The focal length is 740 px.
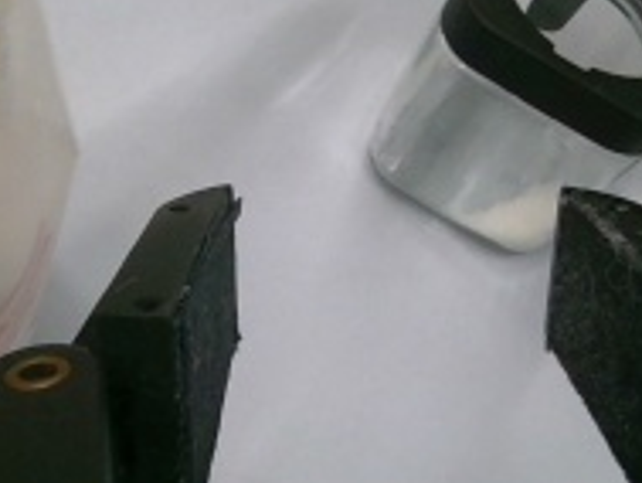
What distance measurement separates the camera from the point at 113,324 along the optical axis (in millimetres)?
74

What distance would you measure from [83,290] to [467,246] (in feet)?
0.422

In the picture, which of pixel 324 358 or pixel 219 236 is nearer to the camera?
pixel 219 236

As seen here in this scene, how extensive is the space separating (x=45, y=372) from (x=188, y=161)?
176 millimetres

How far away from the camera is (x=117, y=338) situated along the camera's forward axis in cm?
7.5

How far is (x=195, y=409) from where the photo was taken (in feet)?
0.265

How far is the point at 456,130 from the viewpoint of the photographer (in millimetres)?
220

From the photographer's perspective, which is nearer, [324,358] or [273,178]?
[324,358]

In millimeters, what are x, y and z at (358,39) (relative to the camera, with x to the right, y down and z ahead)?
(15, -80, 290)

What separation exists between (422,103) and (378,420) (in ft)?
0.314

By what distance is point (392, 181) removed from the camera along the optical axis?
0.251 meters

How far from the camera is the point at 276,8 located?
0.937ft

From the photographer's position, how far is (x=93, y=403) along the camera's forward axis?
0.217 feet

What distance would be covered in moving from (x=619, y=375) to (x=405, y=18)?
24.3 cm

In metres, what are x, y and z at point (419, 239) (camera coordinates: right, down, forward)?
(0.034, -0.001, 0.254)

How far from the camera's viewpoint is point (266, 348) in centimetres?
22.1

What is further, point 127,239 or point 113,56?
point 113,56

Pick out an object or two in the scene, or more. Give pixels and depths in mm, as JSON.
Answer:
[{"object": "jar", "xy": [555, 62], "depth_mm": 190}]
